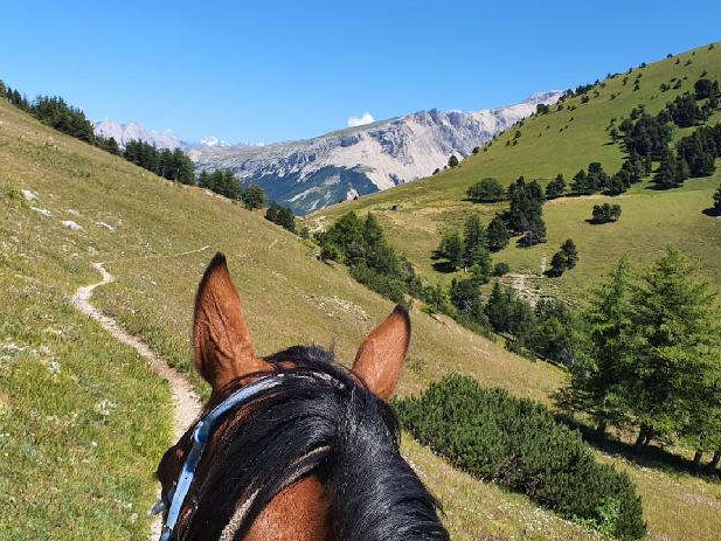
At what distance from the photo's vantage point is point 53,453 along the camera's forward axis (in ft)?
24.4

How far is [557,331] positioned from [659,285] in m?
41.0

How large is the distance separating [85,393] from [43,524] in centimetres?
443

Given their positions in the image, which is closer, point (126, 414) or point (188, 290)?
point (126, 414)

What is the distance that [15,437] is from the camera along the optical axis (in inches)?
283

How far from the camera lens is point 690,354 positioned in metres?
31.8

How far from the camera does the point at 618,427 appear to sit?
36.1 meters

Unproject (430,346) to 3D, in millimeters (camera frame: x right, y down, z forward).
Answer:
(5382, 5968, 40742)

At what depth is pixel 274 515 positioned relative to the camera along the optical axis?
67.2 inches

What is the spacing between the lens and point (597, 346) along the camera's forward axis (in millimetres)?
35950

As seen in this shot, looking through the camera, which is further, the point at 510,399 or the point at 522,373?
the point at 522,373

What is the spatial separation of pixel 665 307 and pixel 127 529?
3483 centimetres

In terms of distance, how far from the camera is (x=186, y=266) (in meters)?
30.2

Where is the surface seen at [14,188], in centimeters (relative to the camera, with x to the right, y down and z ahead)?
(-1785, -417, 2682)

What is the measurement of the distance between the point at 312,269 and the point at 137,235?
16114 millimetres

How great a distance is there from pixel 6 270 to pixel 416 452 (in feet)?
43.4

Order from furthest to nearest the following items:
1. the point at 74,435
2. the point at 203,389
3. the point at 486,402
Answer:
1. the point at 486,402
2. the point at 203,389
3. the point at 74,435

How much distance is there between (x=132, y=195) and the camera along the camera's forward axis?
4166 centimetres

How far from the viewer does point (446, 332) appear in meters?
47.8

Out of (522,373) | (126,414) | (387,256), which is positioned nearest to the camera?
(126,414)

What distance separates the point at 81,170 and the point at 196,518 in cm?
4587

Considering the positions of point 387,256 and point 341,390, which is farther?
point 387,256

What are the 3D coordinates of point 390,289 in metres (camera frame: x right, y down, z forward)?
(3.07, 2.05, 54.69)
